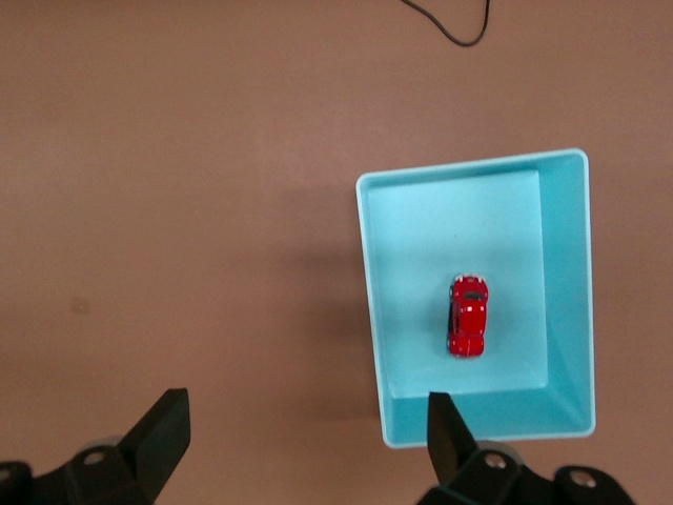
so is the toy @ (x=468, y=289) left of the tool tip or what
=> no
Say the depth of the toy @ (x=468, y=289). Use cm. Number only.
=> 51.2
